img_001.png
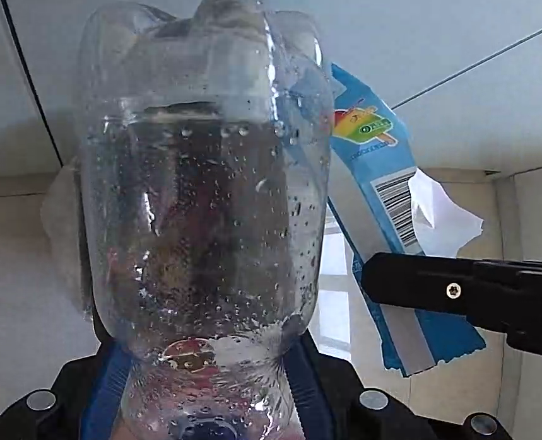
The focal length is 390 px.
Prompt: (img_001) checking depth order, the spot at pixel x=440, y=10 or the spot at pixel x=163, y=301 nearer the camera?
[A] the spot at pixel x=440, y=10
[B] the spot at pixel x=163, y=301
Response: [B]

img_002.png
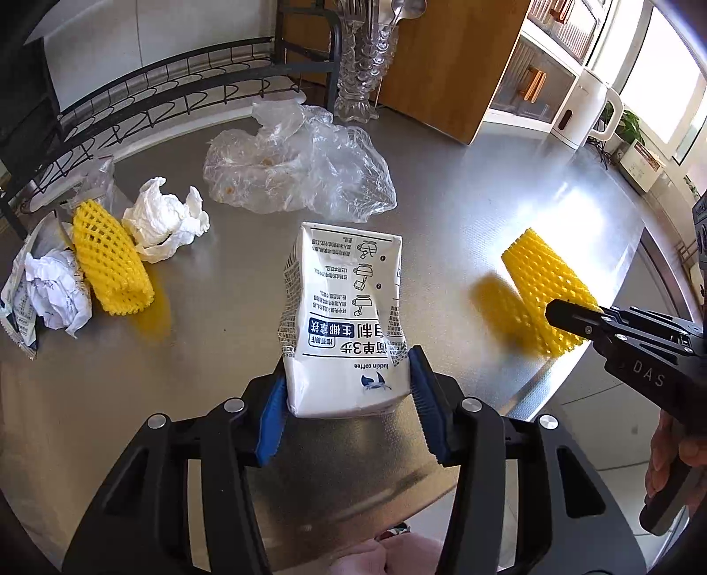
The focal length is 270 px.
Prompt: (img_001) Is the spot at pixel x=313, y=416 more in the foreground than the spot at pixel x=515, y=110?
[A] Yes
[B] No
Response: [A]

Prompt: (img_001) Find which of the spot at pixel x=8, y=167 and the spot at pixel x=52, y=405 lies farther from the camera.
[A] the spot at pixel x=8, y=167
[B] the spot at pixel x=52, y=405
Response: [A]

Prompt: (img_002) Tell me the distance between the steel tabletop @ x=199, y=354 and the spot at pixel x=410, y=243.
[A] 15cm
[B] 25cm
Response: [A]

